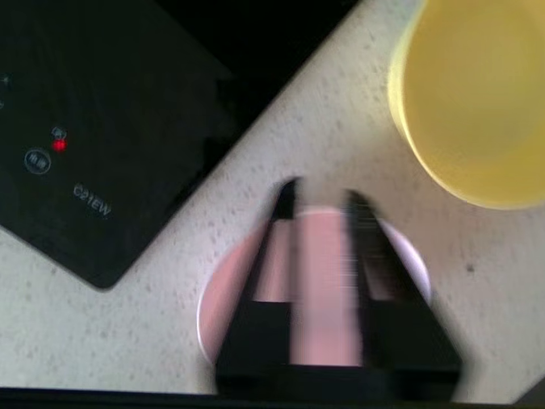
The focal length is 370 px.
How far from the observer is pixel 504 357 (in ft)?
0.918

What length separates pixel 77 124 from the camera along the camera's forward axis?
195mm

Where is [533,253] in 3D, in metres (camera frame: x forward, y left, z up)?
(0.260, -0.190, -0.035)

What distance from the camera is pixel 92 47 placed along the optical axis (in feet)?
0.610

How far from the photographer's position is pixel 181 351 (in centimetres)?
24.5

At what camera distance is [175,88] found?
196 millimetres

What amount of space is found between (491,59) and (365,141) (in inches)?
3.42

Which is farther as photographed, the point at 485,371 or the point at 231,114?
the point at 485,371

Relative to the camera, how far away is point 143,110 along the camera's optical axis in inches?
7.75

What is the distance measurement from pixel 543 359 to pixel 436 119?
222 mm

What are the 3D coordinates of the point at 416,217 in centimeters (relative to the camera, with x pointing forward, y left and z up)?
(24.0, -9.6, -0.8)

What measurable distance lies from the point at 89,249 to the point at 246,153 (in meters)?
0.105

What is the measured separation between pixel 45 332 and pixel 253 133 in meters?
0.178

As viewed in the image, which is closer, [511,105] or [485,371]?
[511,105]

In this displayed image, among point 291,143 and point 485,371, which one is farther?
point 485,371

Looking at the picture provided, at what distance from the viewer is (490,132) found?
0.215 meters

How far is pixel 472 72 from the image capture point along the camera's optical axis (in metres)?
0.212

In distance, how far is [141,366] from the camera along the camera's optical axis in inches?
9.66

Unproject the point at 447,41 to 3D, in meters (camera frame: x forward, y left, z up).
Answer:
(0.206, -0.099, 0.092)

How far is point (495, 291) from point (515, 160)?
0.110 meters

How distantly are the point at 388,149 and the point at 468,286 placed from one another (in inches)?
4.88
